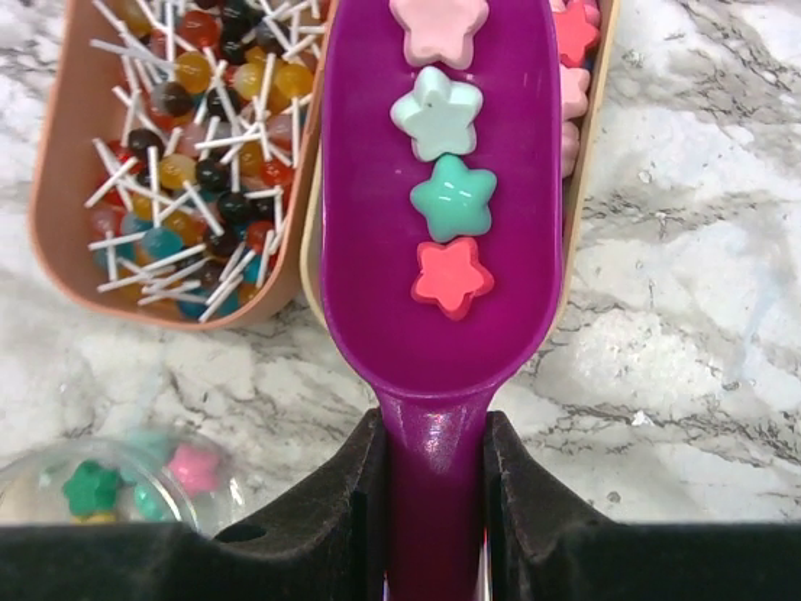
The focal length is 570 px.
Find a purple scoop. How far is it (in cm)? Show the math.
Location: (436, 370)
Edge pixels: (339, 347), (536, 347)
Apparent span = 536 - 339 = 197 px
Physical span ~ 4.6 cm
Distance from the camera = focal length * physical span / apparent span = 570 * 4.6 / 197 = 13.3 cm
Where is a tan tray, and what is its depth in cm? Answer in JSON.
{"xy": [84, 112], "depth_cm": 22.7}
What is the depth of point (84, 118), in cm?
22.8
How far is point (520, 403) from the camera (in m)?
0.258
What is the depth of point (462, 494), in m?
0.127
